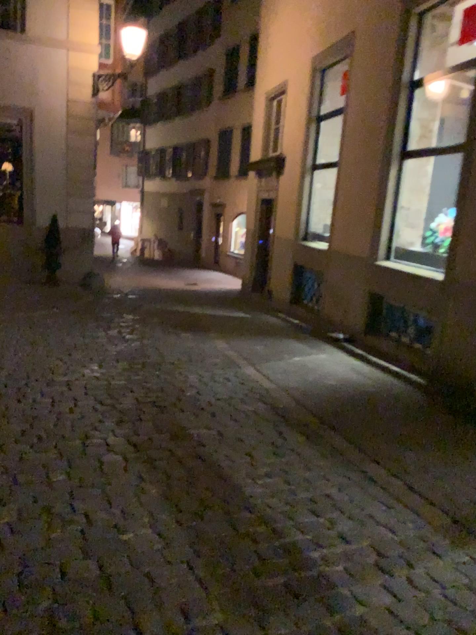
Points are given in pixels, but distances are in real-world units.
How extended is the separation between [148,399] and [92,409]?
529 mm

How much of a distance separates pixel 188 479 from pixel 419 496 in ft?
4.37

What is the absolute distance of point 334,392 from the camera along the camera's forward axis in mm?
4867

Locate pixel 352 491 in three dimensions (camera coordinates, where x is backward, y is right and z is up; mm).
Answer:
(-2990, 664, -1043)

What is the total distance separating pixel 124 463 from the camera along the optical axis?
301 cm

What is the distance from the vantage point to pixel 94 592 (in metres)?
1.93

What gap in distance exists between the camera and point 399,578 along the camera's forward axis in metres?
2.22

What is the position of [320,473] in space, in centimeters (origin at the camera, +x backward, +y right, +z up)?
(-319, 51, -100)

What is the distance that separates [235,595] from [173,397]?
8.14ft

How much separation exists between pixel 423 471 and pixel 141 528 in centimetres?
189

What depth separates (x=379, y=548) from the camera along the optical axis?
242 centimetres

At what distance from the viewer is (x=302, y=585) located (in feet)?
6.88

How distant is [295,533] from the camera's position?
8.11 feet

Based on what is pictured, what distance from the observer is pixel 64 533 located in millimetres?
2262

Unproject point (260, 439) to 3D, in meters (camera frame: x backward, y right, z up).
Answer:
(-3.66, 0.16, -0.91)

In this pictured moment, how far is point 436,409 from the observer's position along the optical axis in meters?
4.47

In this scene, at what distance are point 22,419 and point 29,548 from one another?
1522 millimetres
